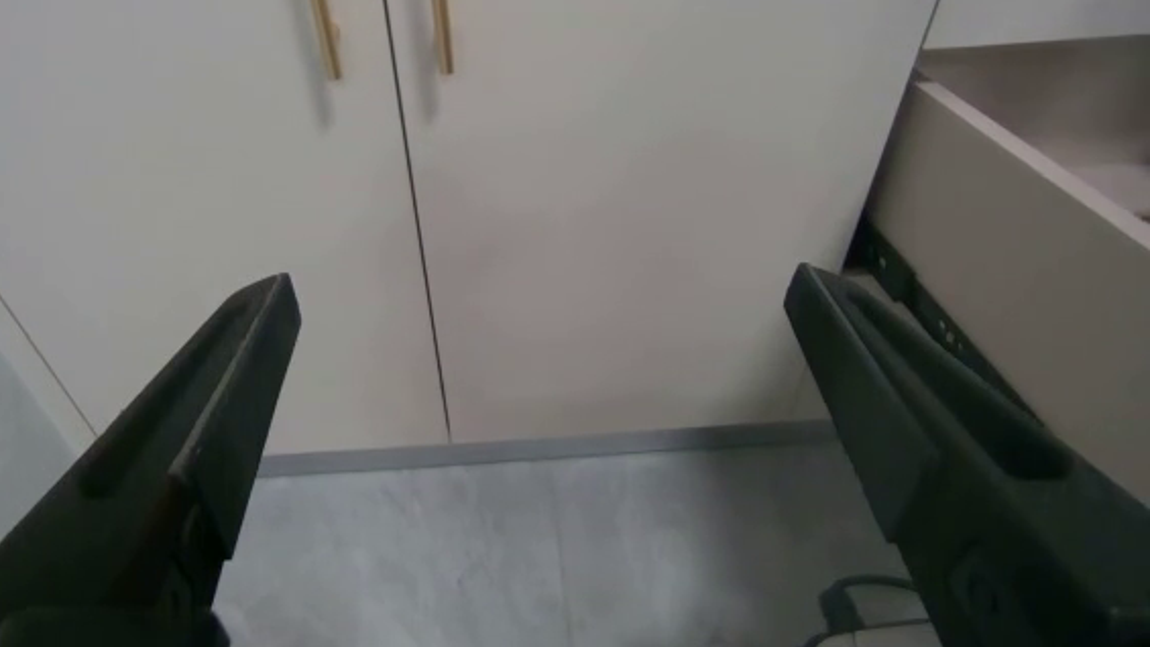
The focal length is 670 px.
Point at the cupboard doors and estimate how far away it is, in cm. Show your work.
Pixel: (621, 171)
Opposite edges: (416, 193), (866, 193)
Size in the image = 866 - 416 = 450 px
Actual size: about 39.1 cm
Distance from the camera = focal length * actual size / size in the image = 670 * 39.1 / 450 = 58.2 cm
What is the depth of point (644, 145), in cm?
53.4
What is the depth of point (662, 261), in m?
0.614
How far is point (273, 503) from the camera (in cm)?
82.6
